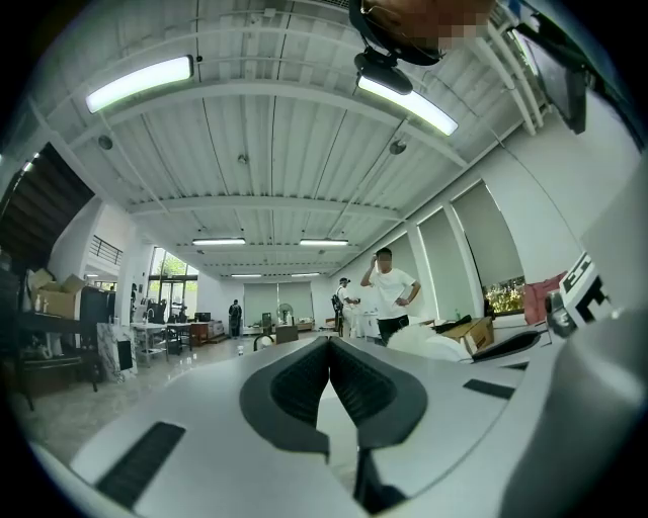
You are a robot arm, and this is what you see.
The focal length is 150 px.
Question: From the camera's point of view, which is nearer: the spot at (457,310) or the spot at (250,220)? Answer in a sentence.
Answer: I'd say the spot at (457,310).

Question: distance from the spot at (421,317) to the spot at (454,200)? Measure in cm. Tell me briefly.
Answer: About 243 centimetres apart.

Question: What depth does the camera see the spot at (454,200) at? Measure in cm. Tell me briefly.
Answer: Roughly 219 centimetres from the viewpoint.

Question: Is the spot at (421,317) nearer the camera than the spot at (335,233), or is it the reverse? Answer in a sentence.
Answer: That would be the spot at (421,317).

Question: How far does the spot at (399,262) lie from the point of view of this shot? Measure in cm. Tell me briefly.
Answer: 364 centimetres, roughly.

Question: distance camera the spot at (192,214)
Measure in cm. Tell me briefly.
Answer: 236 centimetres from the camera.

